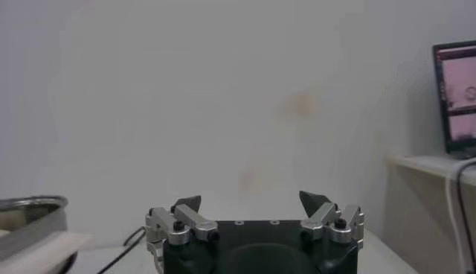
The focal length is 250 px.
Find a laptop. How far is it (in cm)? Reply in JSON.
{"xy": [455, 97], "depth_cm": 56.5}
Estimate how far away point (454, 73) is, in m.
0.568
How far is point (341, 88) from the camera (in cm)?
65.3
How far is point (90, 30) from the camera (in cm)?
63.1
